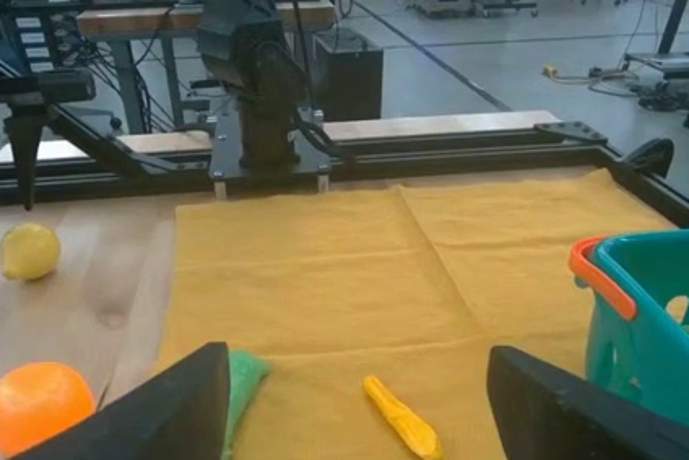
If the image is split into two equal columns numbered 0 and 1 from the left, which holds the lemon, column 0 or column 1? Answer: Column 0
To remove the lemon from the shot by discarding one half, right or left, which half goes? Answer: Left
